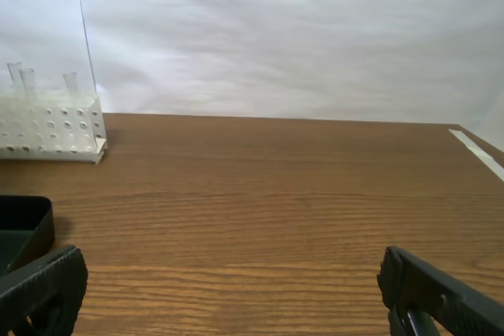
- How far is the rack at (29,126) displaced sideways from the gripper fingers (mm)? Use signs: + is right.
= -298
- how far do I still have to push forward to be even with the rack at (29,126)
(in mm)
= 291
